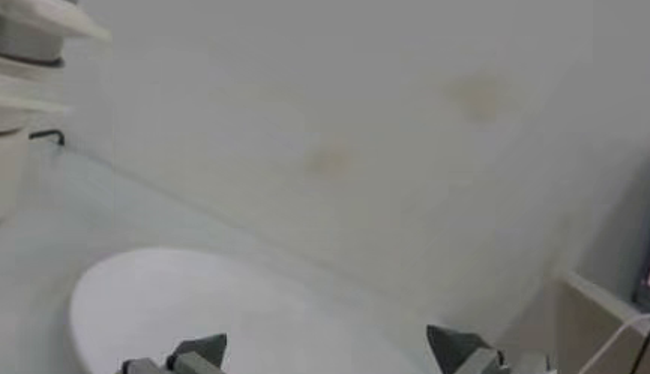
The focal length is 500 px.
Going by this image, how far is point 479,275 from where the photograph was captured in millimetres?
756

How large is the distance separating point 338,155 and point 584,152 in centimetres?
35.7

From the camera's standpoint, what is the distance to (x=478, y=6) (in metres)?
0.692

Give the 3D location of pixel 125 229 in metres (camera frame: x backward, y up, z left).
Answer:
(-0.534, -0.046, 0.220)

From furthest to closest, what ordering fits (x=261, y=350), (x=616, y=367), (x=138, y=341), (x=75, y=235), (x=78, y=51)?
(x=78, y=51) → (x=616, y=367) → (x=75, y=235) → (x=261, y=350) → (x=138, y=341)

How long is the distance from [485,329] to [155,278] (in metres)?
0.551

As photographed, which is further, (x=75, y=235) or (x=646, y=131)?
(x=646, y=131)

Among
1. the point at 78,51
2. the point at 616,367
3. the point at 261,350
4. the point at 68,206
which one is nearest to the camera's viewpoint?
the point at 261,350

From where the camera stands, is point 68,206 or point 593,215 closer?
point 68,206

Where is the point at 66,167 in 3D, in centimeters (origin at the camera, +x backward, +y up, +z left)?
(-63.4, 2.5, 33.7)

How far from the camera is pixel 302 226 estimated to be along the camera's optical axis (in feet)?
2.404

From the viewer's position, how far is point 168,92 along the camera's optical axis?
698mm

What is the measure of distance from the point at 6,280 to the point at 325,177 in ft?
1.464

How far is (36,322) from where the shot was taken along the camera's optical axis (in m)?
0.323

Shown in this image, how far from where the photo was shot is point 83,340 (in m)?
0.281

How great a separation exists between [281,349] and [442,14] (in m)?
0.499

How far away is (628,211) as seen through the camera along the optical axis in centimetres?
75.0

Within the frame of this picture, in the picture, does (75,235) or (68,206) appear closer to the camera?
(75,235)

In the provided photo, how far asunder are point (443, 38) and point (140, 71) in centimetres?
42.2

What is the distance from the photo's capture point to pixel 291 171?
2.362 feet

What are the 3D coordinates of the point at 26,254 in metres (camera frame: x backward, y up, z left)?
(-0.398, -0.056, 0.249)

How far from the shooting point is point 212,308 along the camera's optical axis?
439mm

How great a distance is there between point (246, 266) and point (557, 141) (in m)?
0.490
